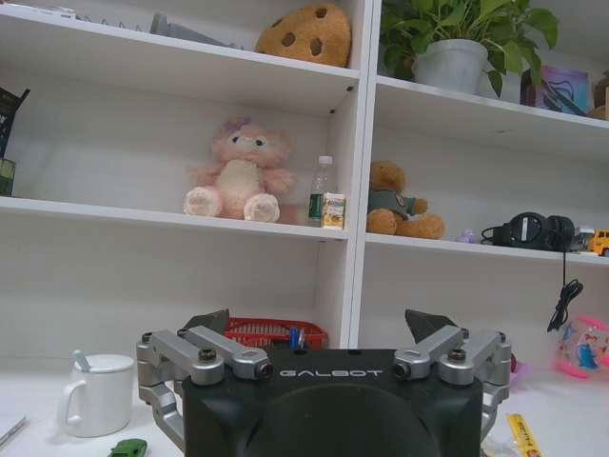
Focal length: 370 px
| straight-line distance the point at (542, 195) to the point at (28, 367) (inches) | 56.6 |
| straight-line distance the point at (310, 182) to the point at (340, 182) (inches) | 5.9 |
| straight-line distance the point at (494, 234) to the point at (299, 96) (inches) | 25.4 |
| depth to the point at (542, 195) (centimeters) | 115.2 |
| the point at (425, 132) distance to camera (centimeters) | 105.7 |
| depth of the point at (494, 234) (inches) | 40.3 |
